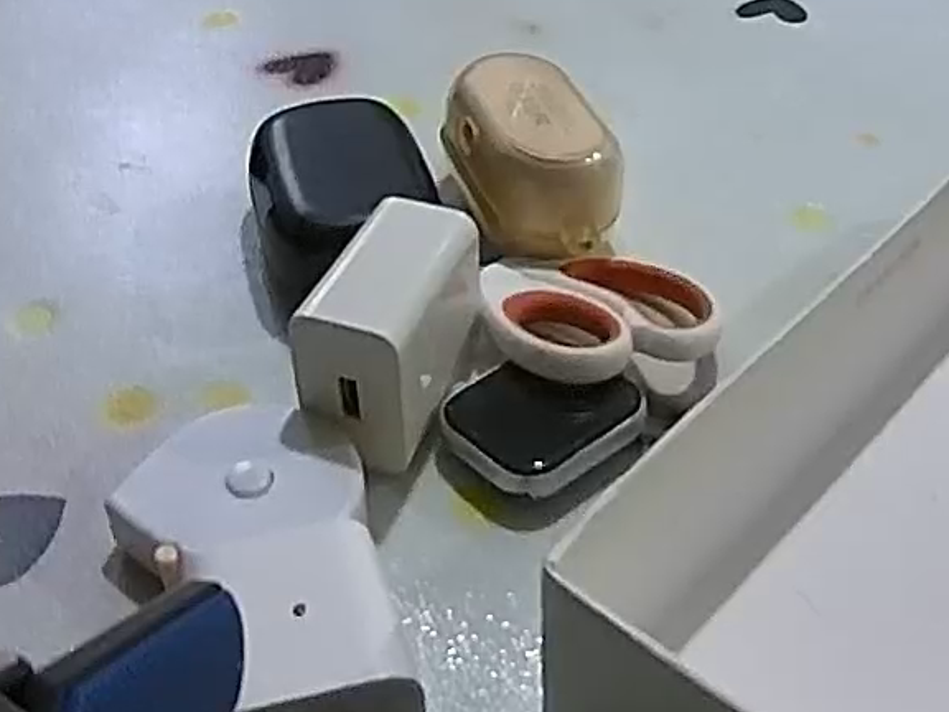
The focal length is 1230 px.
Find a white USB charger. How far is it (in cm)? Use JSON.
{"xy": [378, 335], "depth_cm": 26.4}
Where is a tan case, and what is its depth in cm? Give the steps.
Position in the image: (528, 152)
Endpoints: (463, 193), (607, 124)
Size in pixels = √((607 - 463)² + (193 - 124)²) = 160 px
Actual size ≈ 4.5 cm
Depth = focal length × actual size / size in pixels = 1230 × 4.5 / 160 = 34.6 cm
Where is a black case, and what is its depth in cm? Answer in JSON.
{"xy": [328, 177], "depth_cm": 33.5}
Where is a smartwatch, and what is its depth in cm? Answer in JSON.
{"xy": [536, 435], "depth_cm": 28.6}
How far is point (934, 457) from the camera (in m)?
0.302
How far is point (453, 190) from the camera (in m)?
0.385
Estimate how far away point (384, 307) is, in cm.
27.0
